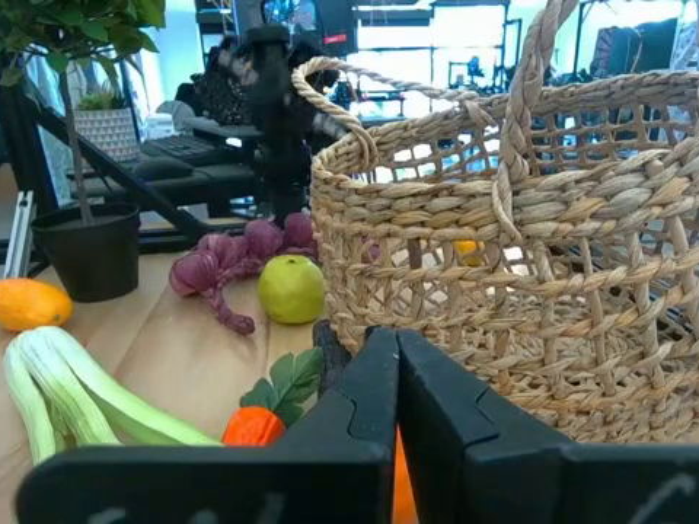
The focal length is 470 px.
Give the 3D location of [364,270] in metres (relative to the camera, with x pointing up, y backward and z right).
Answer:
(-0.005, -0.265, 0.008)

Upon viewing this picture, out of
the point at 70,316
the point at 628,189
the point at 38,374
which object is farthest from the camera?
the point at 70,316

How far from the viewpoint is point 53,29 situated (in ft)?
1.566

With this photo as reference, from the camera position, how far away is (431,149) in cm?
47.2

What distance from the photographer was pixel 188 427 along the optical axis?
0.961 feet

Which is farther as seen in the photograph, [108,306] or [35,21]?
[108,306]

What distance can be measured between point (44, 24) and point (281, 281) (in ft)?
1.128

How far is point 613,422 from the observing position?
0.749 feet

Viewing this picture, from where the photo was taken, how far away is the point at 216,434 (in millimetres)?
346

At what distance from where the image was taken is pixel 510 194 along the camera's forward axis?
0.213m

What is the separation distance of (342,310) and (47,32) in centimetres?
43.6

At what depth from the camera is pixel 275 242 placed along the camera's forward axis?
2.007ft

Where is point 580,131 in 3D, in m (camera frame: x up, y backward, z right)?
(0.114, -0.411, 0.202)

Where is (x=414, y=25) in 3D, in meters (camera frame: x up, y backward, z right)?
(1.898, -3.772, 0.519)

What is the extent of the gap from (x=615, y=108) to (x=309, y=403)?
0.349 metres

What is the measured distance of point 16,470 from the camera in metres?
0.317

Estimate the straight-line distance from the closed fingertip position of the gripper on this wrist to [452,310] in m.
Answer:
0.135

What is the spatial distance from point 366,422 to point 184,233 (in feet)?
2.371

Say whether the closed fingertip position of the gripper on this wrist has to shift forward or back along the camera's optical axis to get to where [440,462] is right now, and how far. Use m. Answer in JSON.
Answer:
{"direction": "back", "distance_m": 0.039}

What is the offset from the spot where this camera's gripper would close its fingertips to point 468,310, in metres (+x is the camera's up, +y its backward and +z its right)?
(-0.006, -0.130, 0.049)

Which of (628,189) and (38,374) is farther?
(38,374)

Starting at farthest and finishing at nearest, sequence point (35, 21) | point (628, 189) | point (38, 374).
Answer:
point (35, 21) > point (38, 374) > point (628, 189)

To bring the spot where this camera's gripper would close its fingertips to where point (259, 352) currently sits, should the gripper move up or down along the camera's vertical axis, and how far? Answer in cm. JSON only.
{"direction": "down", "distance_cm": 6.7}

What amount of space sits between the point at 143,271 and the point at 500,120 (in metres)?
0.496

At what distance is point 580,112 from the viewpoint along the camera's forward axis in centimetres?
40.2

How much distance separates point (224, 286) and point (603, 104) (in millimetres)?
449

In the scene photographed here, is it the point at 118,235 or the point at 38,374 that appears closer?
the point at 38,374
